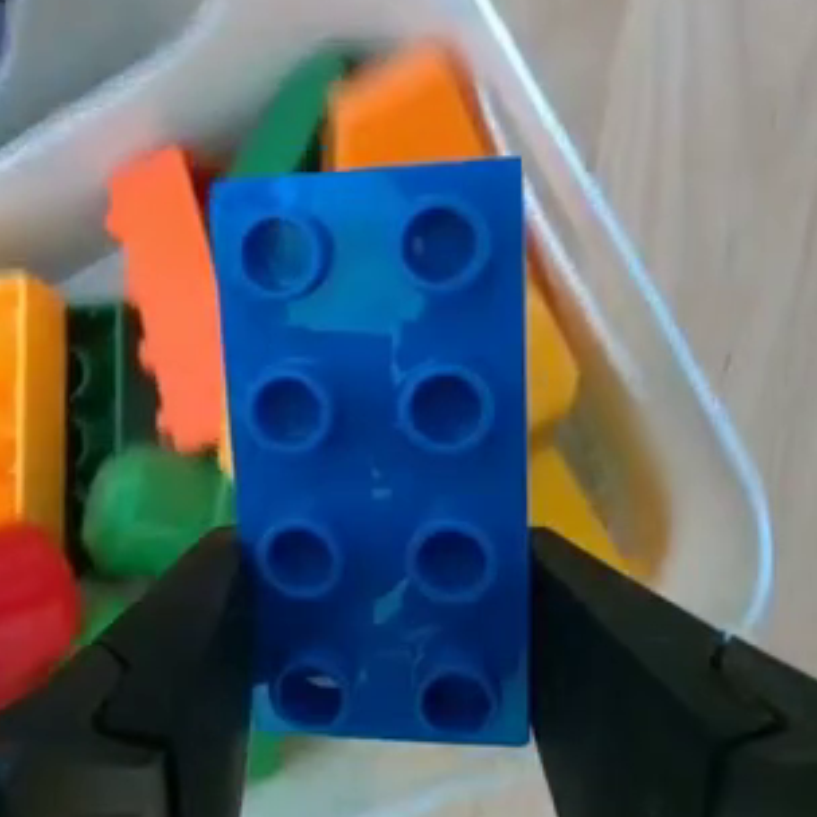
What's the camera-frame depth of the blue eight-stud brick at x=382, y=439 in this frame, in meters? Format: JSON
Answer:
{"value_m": 0.093}
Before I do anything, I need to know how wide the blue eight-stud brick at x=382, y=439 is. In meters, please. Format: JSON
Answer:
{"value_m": 0.031}
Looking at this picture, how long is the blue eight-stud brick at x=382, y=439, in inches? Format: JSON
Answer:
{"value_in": 2.4}
